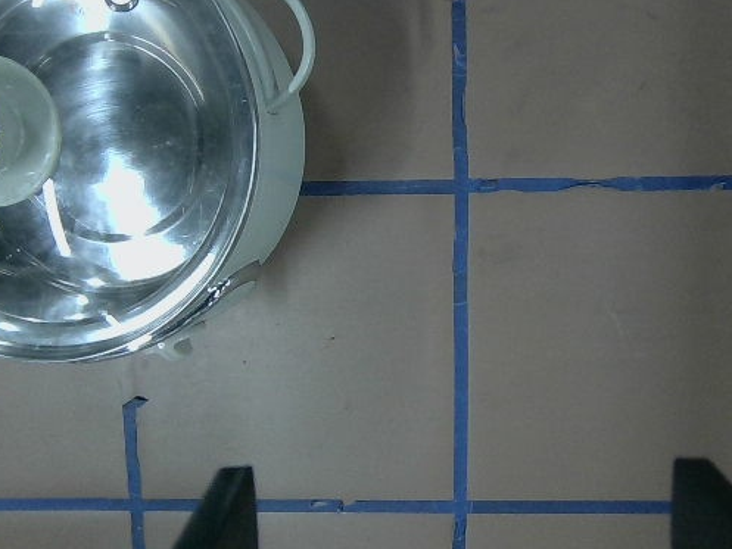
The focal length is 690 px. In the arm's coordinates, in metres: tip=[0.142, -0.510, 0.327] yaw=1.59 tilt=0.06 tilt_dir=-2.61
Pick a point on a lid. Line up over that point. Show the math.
Lid: pixel (96, 121)
Going straight down, the gripper lands at: (441, 286)
Gap right in the picture ~ -0.213 m
Gap up in the picture ~ 0.116 m
Picture right, in the arm's axes = (cos(yaw), sin(yaw)) = (cos(1.59), sin(1.59)) = (-0.019, 1.000)
Picture up, in the arm's axes = (-sin(yaw), cos(yaw)) = (-1.000, -0.019)
Move = gap right * picture right + gap up * picture up = -0.213 * (-0.019, 1.000) + 0.116 * (-1.000, -0.019) = (-0.112, -0.215) m
New position = tip + move = (0.142, -0.510) + (-0.112, -0.215) = (0.030, -0.725) m
Distance to move = sqrt((-0.112)**2 + (-0.215)**2) = 0.242 m
Lined up before moving (within 0.02 m)? 0.242 >= 0.02, so no
